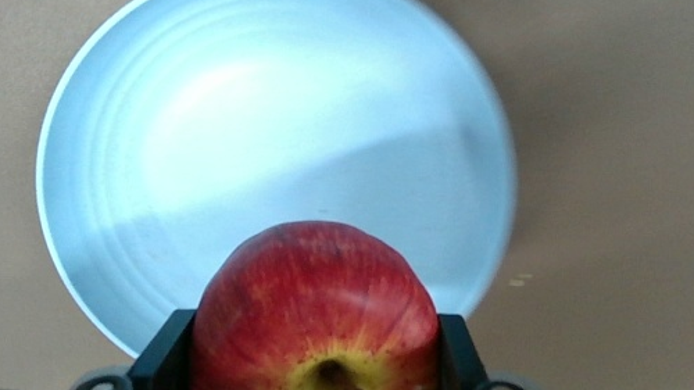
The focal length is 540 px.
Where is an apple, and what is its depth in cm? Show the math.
Location: (312, 299)
Edge pixels: (192, 350), (437, 350)
Apparent span = 437 - 192 = 245 px
Physical span ≈ 6.3 cm
Distance = focal length * physical span / apparent span = 540 * 6.3 / 245 = 13.9 cm
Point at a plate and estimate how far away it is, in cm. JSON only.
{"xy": [250, 118], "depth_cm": 23.9}
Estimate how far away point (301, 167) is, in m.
0.246
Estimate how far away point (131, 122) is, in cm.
23.3
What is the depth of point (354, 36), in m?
0.226
